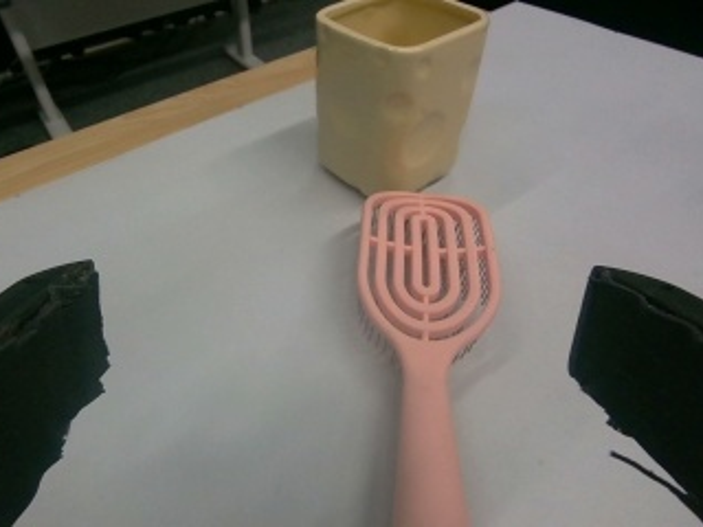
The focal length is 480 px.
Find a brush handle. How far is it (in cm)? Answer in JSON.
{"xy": [429, 506], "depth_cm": 17.2}
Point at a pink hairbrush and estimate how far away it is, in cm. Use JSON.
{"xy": [427, 266], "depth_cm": 25.5}
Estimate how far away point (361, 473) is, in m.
0.213
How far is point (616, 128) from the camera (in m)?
0.387
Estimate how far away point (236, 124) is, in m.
0.416
